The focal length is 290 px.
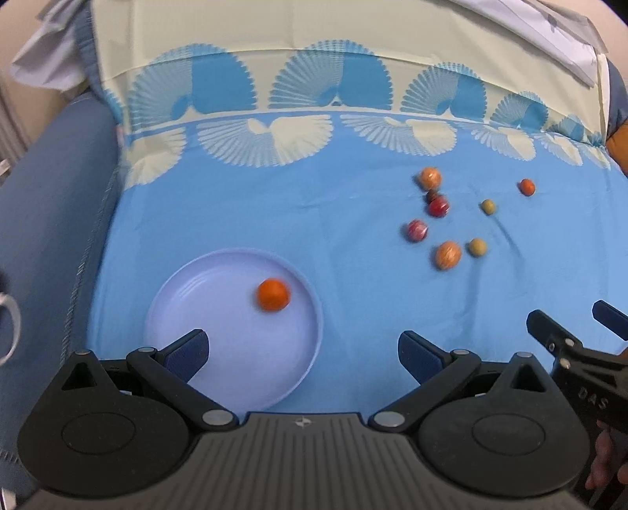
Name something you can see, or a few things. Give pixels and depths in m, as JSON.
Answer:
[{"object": "covered backrest", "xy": [314, 35], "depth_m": 0.446}, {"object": "lilac plate", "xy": [188, 297], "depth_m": 0.334}, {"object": "cloth", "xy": [274, 212], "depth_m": 0.430}]

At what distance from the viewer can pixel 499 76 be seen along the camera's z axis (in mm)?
526

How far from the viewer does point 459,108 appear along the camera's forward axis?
1.966 feet

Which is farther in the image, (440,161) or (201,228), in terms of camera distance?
(440,161)

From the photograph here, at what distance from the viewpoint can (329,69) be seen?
503mm

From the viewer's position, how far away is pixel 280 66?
48.2 cm

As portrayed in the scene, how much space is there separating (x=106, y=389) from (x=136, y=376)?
0.67 inches

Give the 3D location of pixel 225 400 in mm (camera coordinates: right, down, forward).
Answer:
(-83, 144, 270)

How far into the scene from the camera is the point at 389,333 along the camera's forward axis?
321 millimetres

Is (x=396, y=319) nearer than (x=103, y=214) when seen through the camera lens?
Yes

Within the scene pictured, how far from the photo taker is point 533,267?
0.370 m

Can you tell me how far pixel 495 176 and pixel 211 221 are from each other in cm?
55.6

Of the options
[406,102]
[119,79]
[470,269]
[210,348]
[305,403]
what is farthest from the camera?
[406,102]

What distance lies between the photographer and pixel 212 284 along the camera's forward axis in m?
0.347

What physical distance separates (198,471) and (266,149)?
1.761 ft

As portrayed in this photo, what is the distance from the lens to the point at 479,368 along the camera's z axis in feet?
0.269

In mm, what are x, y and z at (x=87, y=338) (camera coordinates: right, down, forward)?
(-281, 98, 290)

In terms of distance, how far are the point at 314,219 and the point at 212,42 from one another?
40.0cm
